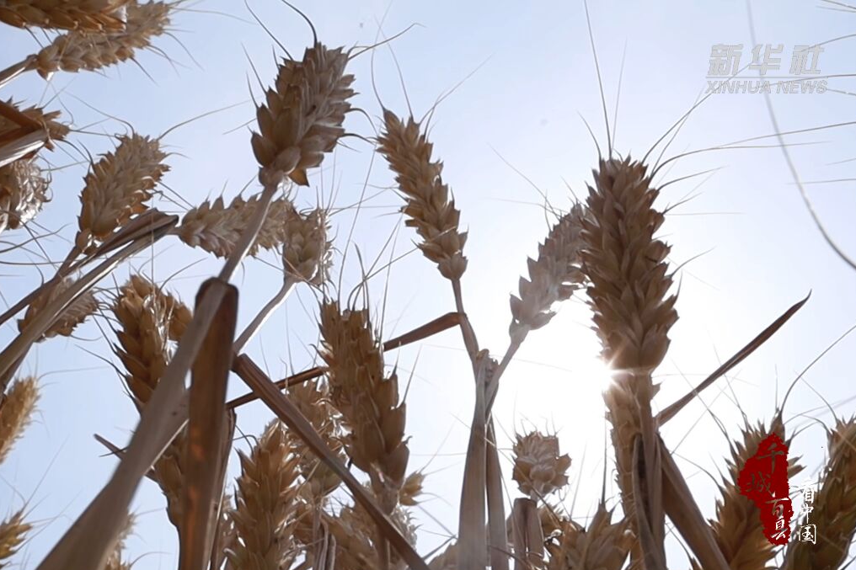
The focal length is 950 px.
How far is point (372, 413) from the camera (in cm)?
25.2
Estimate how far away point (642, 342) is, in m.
0.23
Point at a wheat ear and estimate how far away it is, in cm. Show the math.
Location: (424, 194)
Endpoints: (389, 110), (457, 276)
Apparent size = √((457 - 389)² + (276 - 110)²) = 179 px
Physical size ≈ 7.0 cm
Depth = focal length · physical size / apparent size = 950 · 7.0 / 179 = 37.2 cm
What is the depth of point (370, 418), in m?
0.25
